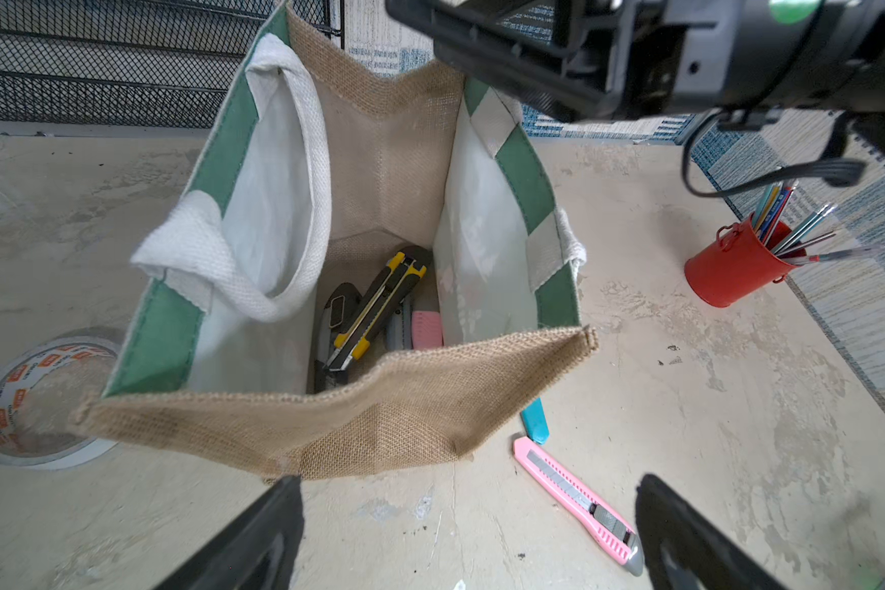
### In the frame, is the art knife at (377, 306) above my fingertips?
Yes.

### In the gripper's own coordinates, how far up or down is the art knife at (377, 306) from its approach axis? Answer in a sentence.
The up/down offset of the art knife at (377, 306) from the tool axis, in gripper coordinates, is 8.4cm down.

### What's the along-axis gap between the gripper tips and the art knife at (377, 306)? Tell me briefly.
25.4cm in the pointing direction.

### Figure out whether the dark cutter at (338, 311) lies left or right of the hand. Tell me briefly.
Looks like left.

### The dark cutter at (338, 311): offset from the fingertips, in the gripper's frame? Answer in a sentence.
Shift 14.0cm to the left, 8.7cm down and 25.0cm forward.

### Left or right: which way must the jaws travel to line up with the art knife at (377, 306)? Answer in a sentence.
Pretty sure it's left.

